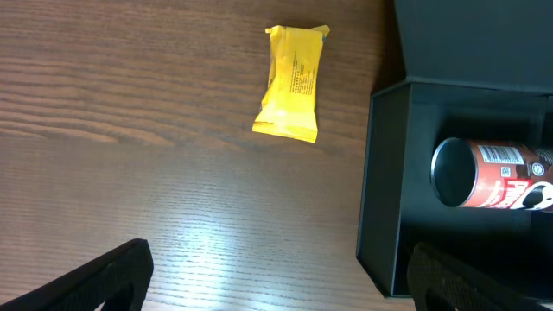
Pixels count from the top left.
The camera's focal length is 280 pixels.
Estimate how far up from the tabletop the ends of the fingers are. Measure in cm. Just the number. 20.9
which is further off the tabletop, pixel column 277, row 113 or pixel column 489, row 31 pixel column 489, row 31
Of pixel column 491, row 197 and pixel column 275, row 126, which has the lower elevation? pixel column 275, row 126
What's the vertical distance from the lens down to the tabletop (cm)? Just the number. 30.2
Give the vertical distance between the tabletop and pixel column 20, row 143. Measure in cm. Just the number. 0.0
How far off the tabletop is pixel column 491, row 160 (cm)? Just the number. 6.4
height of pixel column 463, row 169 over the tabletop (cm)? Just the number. 4.8
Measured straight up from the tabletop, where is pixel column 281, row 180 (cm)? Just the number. 0.0
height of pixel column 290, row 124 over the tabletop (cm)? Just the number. 2.3
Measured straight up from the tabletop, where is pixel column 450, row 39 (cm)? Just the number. 6.3
